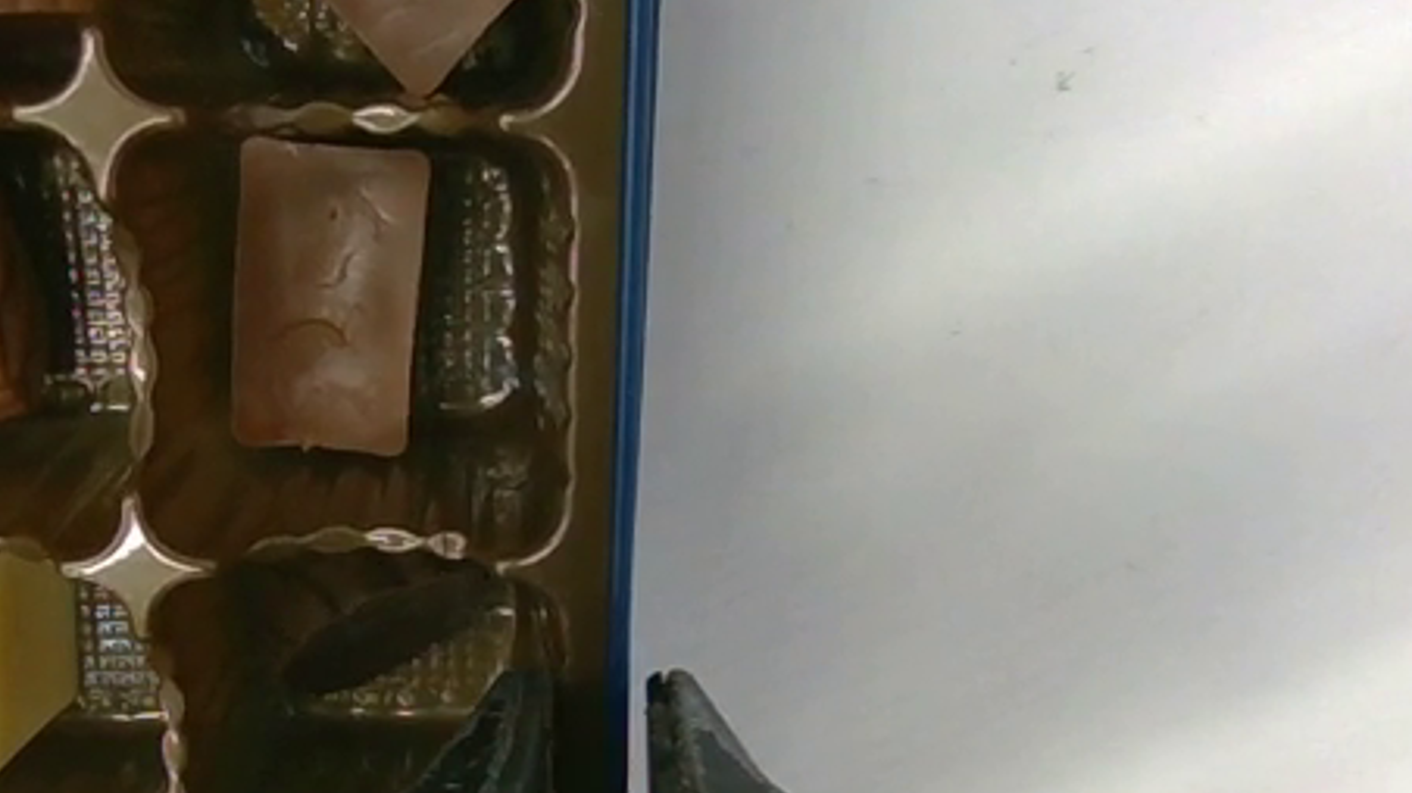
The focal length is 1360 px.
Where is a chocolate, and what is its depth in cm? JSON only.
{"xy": [335, 198], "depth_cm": 15.3}
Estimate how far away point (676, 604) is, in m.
0.195
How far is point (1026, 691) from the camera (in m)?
0.205
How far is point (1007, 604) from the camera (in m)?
0.200
